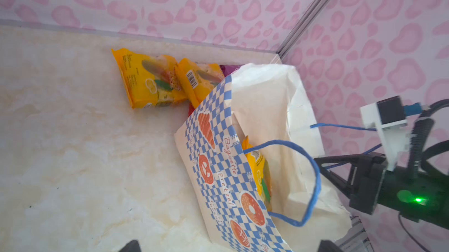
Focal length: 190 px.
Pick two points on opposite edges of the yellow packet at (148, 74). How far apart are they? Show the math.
Physical size ≈ 14.3 cm
Opposite edges: (124, 82), (174, 67)
Apparent size = √((174 − 124)² + (82 − 67)²) = 52 px
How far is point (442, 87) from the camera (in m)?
0.482
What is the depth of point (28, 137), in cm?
38.8
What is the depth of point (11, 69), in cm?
41.9
